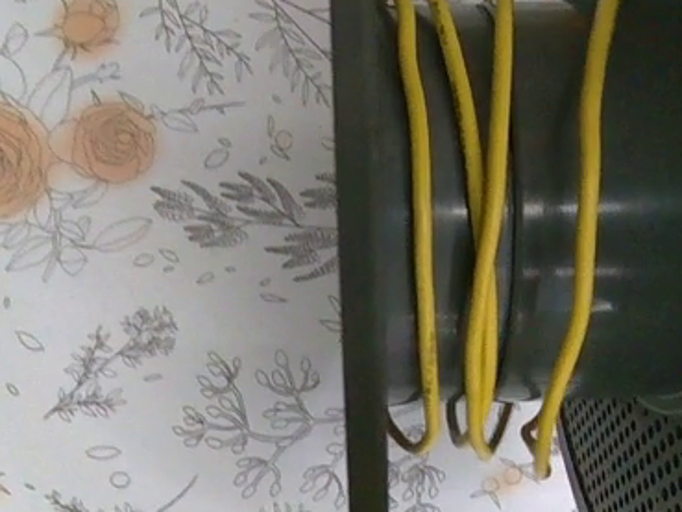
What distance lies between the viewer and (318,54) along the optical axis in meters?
0.253

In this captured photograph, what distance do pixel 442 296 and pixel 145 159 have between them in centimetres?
15.7

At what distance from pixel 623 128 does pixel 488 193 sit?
0.026 meters

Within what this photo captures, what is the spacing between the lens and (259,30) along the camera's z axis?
25.1cm

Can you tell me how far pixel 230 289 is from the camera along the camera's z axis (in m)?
0.251

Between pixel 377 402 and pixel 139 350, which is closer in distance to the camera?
pixel 377 402

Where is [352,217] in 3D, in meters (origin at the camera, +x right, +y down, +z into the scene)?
(0.001, -0.004, 0.069)

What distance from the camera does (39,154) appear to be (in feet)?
0.806

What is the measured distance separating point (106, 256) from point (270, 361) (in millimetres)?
66

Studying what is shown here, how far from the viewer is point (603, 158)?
0.389ft

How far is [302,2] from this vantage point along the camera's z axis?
25.2cm

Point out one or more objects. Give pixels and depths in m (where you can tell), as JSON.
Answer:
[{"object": "yellow cable", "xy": [490, 161]}, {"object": "flowered table", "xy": [39, 254], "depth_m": 0.246}, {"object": "black spool", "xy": [675, 198], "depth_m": 0.117}]

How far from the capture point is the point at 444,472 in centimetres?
25.6

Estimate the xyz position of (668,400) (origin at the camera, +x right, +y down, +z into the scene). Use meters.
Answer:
(0.064, 0.028, 0.137)

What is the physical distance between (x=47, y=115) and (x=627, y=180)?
0.196 metres

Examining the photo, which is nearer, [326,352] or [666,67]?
[666,67]

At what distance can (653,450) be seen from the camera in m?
0.143

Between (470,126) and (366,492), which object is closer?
(366,492)
